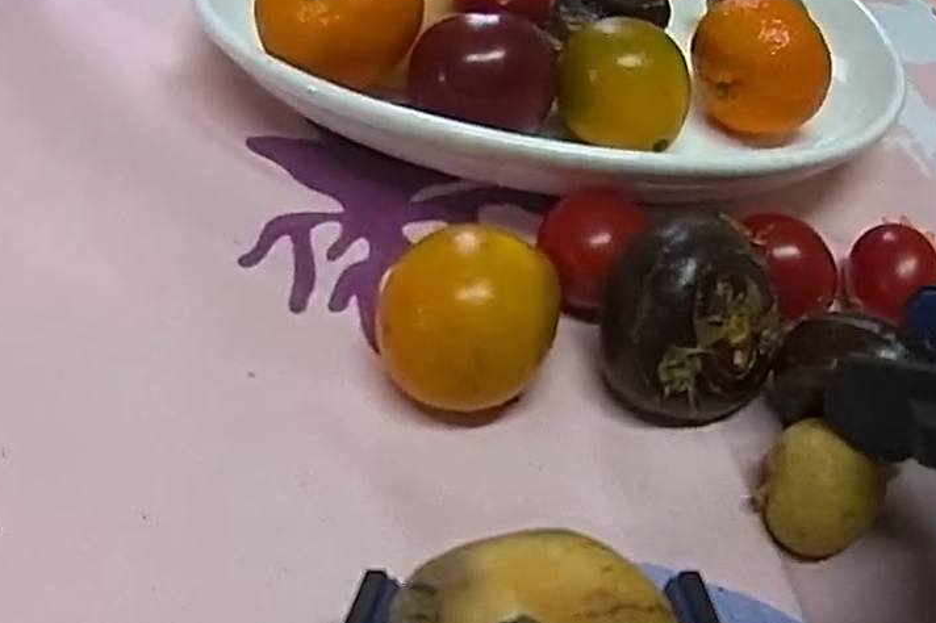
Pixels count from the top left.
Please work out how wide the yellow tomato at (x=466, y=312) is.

1.4 inches

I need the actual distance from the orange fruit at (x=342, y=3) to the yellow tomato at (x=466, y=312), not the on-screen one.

3.6 inches

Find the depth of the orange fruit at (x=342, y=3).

7.2 inches

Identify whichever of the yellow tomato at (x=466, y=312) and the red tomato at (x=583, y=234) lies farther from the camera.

The red tomato

